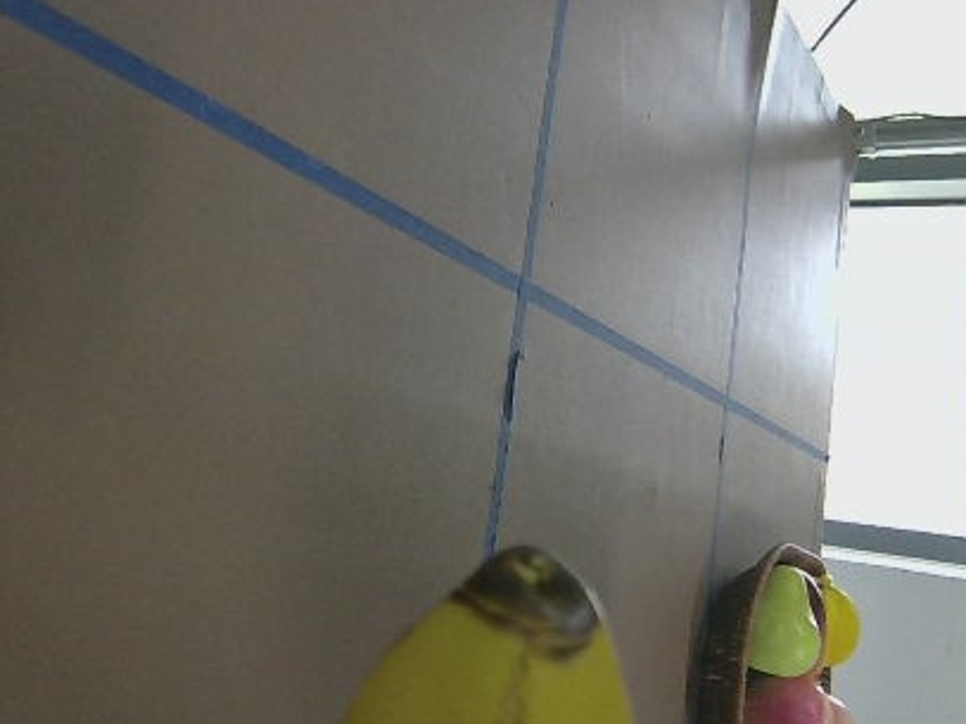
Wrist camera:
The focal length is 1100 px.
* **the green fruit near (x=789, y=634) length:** 3.4 in
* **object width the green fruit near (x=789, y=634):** 2.1 in
